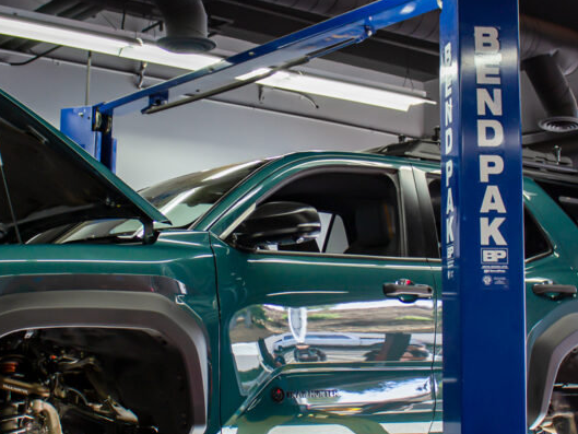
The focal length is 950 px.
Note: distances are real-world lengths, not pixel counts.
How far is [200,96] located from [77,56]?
4.31m

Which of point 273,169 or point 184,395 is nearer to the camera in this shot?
point 184,395

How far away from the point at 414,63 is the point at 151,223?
357 inches

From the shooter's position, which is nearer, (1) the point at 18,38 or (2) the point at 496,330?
(2) the point at 496,330

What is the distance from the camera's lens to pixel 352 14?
441cm

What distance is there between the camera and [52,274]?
3.37 meters

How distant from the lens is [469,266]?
10.8 ft

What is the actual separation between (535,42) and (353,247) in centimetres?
495

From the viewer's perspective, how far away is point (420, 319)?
4.38 metres

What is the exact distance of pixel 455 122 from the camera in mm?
3394

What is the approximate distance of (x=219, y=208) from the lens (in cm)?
403

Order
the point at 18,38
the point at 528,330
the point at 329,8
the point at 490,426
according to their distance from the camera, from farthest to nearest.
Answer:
the point at 18,38
the point at 329,8
the point at 528,330
the point at 490,426

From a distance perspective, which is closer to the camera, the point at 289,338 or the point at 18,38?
the point at 289,338

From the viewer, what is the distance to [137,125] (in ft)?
33.1

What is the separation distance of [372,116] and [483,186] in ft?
29.2

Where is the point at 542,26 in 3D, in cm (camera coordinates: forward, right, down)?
(944, 252, -189)

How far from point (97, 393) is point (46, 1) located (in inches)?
273

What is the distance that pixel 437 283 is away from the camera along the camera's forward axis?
180 inches

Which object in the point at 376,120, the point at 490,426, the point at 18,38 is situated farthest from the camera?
the point at 376,120

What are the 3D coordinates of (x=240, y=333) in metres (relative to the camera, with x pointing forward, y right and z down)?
(3.80, -0.19, 0.47)

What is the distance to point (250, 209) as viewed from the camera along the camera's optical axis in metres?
4.08

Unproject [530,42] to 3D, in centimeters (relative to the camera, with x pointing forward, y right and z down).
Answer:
(928, 236, -171)

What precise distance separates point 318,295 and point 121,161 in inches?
247
